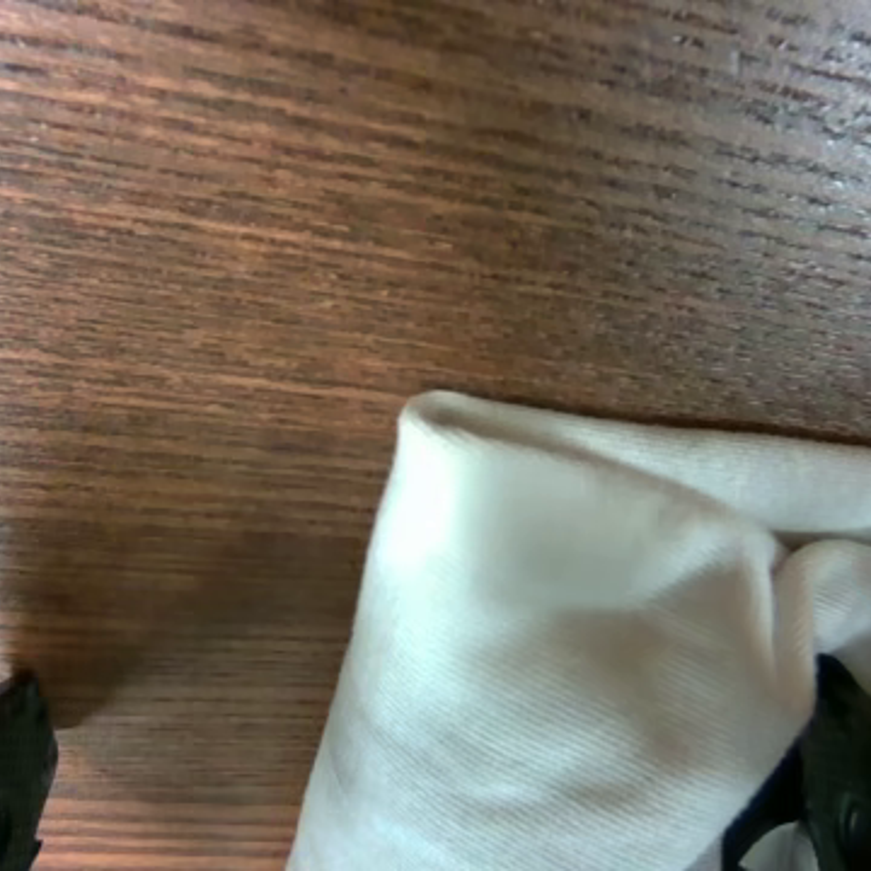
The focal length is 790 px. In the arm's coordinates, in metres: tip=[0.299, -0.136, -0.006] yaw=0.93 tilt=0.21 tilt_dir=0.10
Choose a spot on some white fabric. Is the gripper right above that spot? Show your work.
White fabric: at (601, 620)
Going straight down, the gripper lands at: (418, 716)
Gap right in the picture ≈ 0.019 m
Gap up in the picture ≈ 0.019 m
Picture right, in the arm's axes = (cos(yaw), sin(yaw)) = (cos(0.93), sin(0.93)) = (0.598, 0.802)
Picture up, in the arm's axes = (-sin(yaw), cos(yaw)) = (-0.802, 0.598)
Move = gap right × picture right + gap up × picture up = 0.019 × (0.598, 0.802) + 0.019 × (-0.802, 0.598) = (-0.004, 0.027) m
New position = tip + move = (0.299, -0.136) + (-0.004, 0.027) = (0.295, -0.109) m
Distance to move = √((-0.004)² + 0.027²) = 0.027 m
Lined up (within 0.02 m)? 0.027 ≥ 0.02, so no
